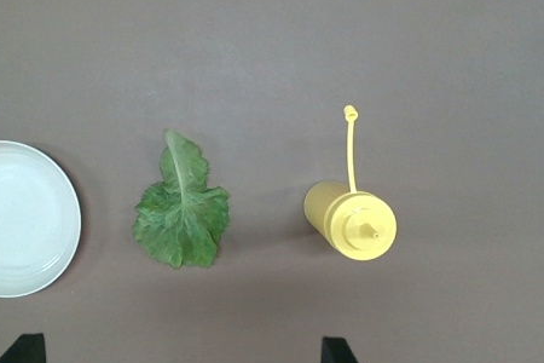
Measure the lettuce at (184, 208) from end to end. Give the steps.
Physical size: about 14.5 cm
Edges: (163, 263), (205, 157)
Size in pixels = sqrt((205 - 163)^2 + (263 - 157)^2) = 114 px
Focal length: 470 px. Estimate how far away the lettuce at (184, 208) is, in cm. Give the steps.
Depth = focal length * physical size / size in pixels = 470 * 14.5 / 114 = 59.8 cm
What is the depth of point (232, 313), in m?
0.607
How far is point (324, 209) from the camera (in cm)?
47.5
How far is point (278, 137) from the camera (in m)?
0.588
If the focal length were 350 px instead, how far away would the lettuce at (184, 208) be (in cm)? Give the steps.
Depth = focal length * physical size / size in pixels = 350 * 14.5 / 114 = 44.5 cm
